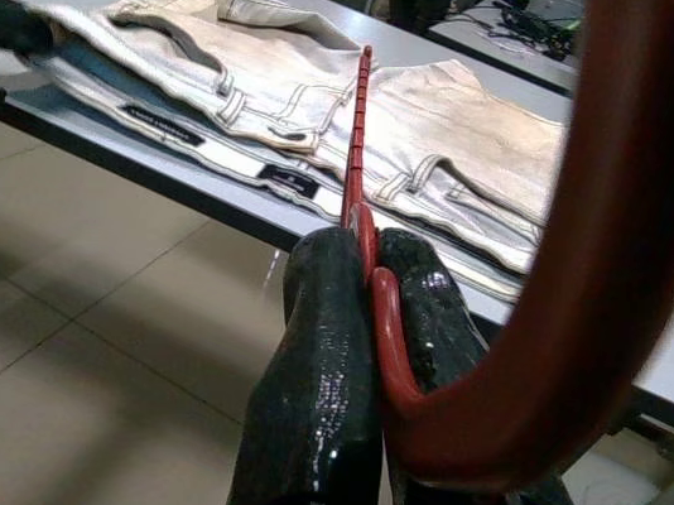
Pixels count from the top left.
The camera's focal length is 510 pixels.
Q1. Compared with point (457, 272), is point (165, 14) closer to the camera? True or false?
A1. false

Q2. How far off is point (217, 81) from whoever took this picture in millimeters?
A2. 396 mm

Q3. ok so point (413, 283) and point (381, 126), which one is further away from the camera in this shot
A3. point (381, 126)

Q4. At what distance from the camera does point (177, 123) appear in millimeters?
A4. 347 mm

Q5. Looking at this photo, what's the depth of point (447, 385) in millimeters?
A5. 61 mm

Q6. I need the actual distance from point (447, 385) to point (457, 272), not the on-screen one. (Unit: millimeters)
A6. 269 mm

